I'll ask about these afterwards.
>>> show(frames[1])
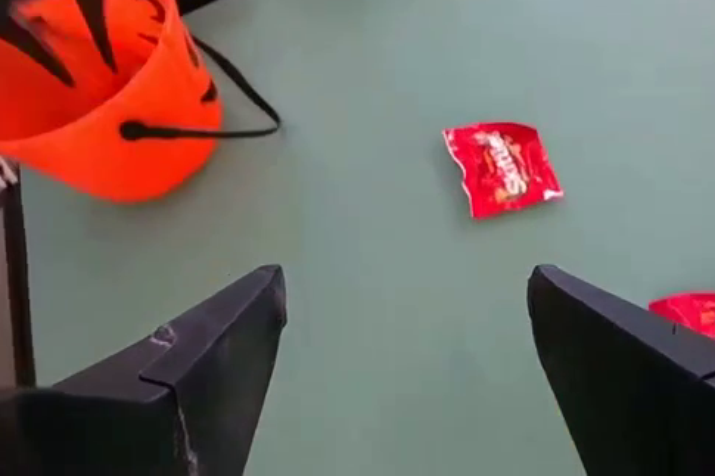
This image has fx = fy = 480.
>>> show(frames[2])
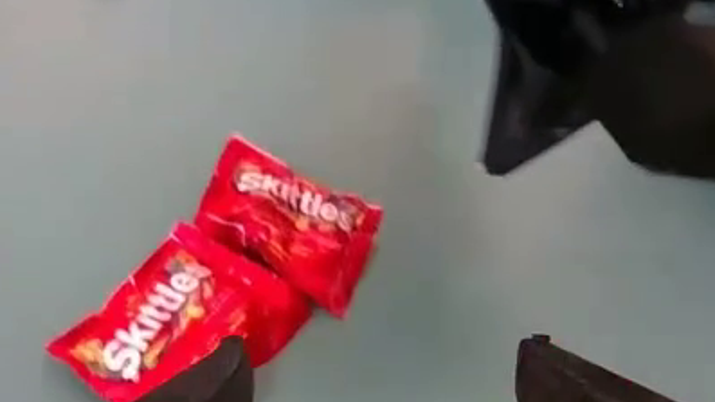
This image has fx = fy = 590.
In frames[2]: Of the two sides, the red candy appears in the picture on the left.
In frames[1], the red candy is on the right.
